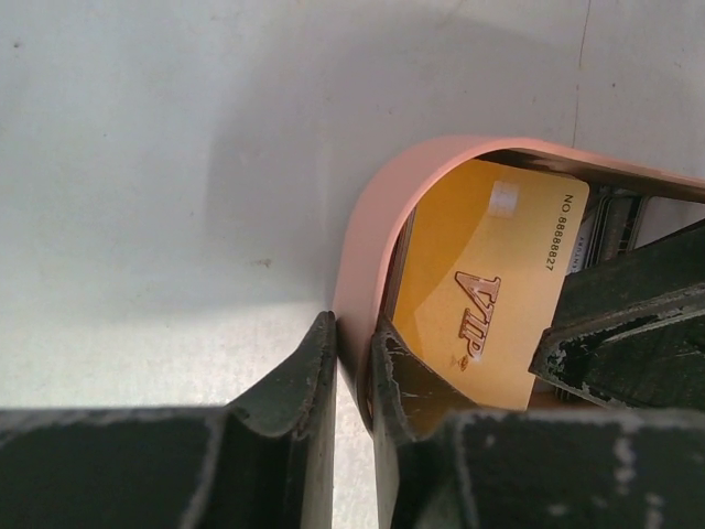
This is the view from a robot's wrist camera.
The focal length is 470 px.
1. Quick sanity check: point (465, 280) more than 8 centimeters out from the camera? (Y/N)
Y
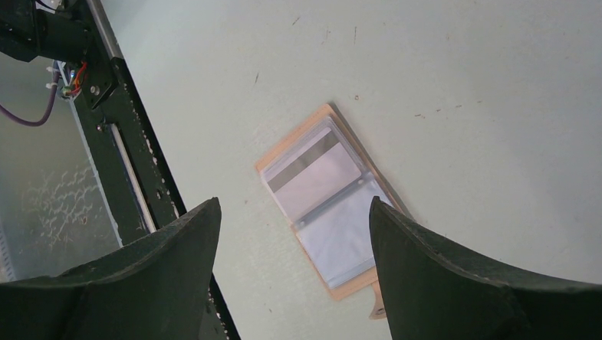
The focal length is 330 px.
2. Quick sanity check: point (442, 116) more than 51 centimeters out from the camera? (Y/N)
N
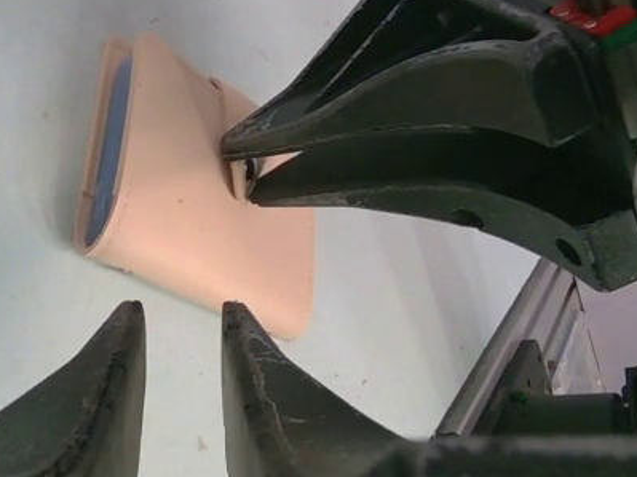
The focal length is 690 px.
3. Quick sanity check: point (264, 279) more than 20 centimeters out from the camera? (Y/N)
Y
